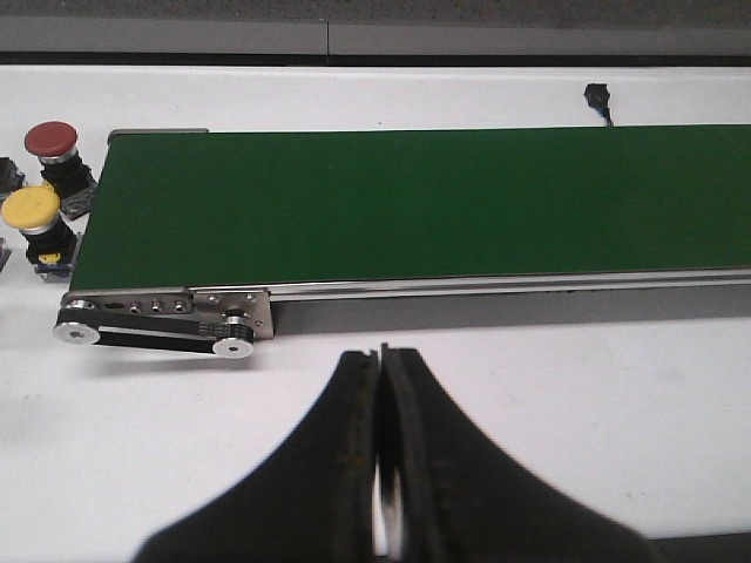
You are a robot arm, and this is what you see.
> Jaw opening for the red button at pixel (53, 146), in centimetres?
3.8 centimetres, roughly.
